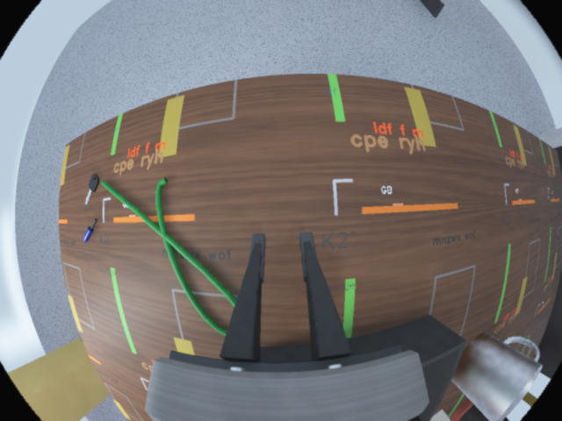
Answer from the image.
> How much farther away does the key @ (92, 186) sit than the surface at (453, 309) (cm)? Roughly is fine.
How much farther the key @ (92, 186) is than the surface at (453, 309) from the camera: 3 cm.
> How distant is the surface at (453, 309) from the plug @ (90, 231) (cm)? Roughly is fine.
The segment joining the plug @ (90, 231) and the surface at (453, 309) has a length of 42 cm.
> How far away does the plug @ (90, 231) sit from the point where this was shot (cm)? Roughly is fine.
The plug @ (90, 231) lies at roughly 16 cm from the camera.
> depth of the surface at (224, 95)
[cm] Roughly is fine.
By my estimate, the surface at (224, 95) is 16 cm from the camera.
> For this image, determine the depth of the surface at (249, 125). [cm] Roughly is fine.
The surface at (249, 125) lies at roughly 15 cm from the camera.
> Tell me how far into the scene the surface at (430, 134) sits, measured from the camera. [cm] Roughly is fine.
Looking through the camera, the surface at (430, 134) is about 14 cm away.
